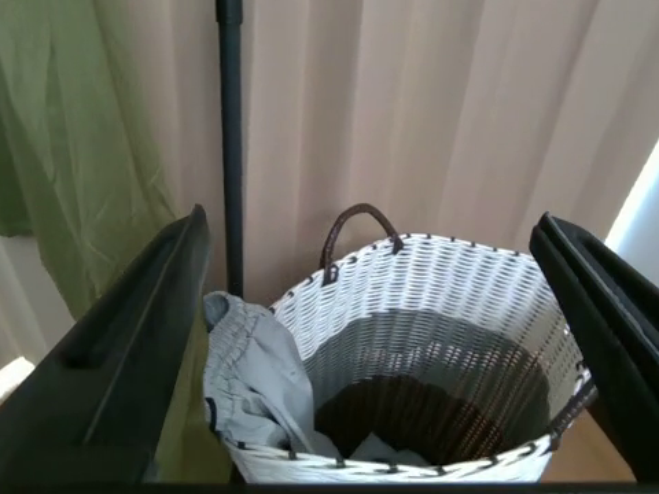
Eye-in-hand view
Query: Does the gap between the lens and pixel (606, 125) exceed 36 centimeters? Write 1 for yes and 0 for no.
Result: 1
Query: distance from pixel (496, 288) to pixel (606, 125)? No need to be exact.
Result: 37 centimeters
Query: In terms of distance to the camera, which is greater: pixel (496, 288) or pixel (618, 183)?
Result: Pixel (618, 183)
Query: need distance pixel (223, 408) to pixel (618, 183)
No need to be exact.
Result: 86 centimeters
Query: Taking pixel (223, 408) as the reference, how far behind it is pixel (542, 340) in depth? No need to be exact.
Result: 29 centimeters
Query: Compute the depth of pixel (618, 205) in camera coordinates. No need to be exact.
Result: 89 centimeters
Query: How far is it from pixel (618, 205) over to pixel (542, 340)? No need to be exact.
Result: 42 centimeters
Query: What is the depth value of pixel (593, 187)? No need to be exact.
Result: 86 centimeters
